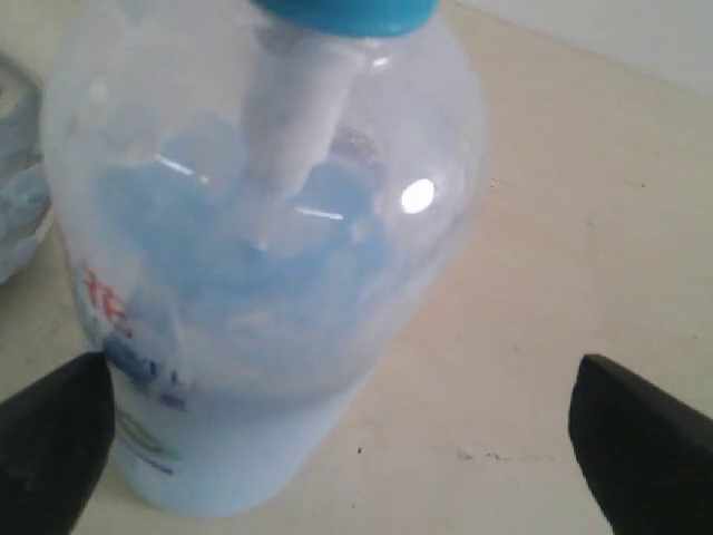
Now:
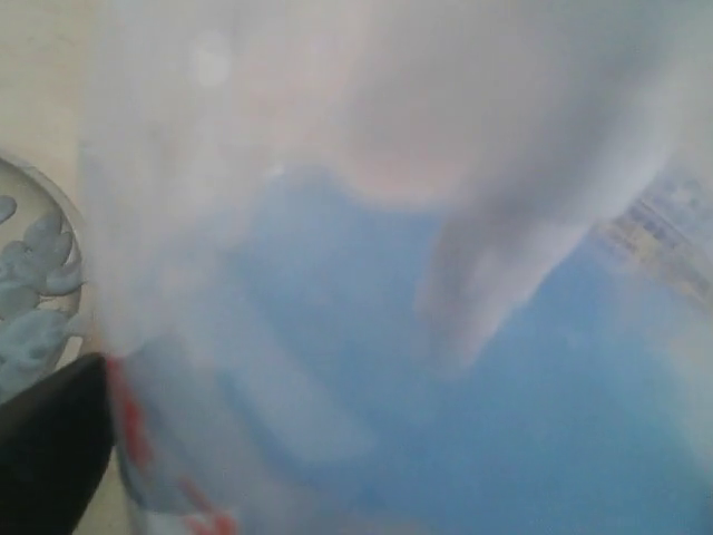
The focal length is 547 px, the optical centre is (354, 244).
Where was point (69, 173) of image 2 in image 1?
[37, 65]
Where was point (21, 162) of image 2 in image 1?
out of view
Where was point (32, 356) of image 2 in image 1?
[30, 201]
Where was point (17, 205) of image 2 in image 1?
[0, 92]
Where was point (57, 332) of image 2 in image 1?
[45, 187]
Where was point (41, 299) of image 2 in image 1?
[30, 163]
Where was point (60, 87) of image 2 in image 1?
out of view
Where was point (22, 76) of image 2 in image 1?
out of view
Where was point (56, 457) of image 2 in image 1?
on the gripper
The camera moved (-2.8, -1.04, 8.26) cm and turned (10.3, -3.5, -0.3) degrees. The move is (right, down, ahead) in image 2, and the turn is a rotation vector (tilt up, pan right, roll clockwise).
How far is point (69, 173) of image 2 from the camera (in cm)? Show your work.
Same point in image 1: (37, 65)
Lens distortion: small
Without the rotation = (37, 65) rotated by (-10.3, 3.5, 0.3) degrees = (92, 171)
Parallax in x = 92 - 69 = 23 px
Pixels from centre = 92 - 354 = -262 px
Depth = (focal length · move right - pixels from centre · move ahead) / parallax = (547 · (-2.8) - (-262) · 8.26) / 23 = (-1531.6 - (-2164.12)) / 23 = 632.52 / 23 = 27.5 cm
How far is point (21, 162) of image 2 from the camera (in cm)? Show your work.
Same point in image 1: out of view, so can't triangulate
Estimated depth ≈ 25.4 cm
